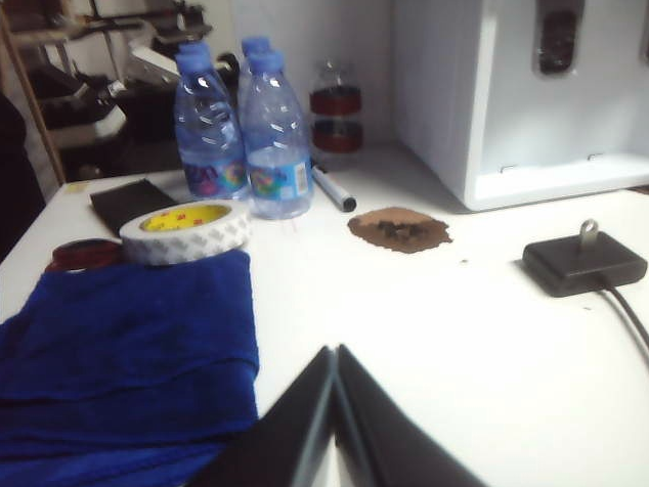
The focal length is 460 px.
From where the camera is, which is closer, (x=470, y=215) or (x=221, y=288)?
(x=221, y=288)

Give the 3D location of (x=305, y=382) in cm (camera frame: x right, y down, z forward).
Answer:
(-0.3, 2.5, 8.4)

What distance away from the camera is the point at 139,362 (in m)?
0.31

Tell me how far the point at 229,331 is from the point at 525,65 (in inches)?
13.96

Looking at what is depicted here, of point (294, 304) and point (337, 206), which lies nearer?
point (294, 304)

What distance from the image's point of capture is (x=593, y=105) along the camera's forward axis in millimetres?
472

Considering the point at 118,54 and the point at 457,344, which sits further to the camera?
the point at 118,54

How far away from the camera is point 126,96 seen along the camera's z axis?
303.0cm

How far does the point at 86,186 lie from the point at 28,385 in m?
0.39

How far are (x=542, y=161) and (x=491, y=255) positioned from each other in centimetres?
16.6

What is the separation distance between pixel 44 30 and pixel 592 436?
326.0 cm

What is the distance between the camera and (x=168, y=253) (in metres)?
0.40

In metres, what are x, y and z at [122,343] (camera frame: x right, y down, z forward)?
(-0.141, 0.070, 0.329)

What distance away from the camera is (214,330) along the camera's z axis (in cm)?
33.5

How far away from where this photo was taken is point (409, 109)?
0.59 m

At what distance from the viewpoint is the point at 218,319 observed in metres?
0.34

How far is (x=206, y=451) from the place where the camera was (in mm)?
266

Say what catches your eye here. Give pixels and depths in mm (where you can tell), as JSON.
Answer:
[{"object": "black cable", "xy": [631, 313]}, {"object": "folded blue cloth", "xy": [121, 356], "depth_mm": 318}]
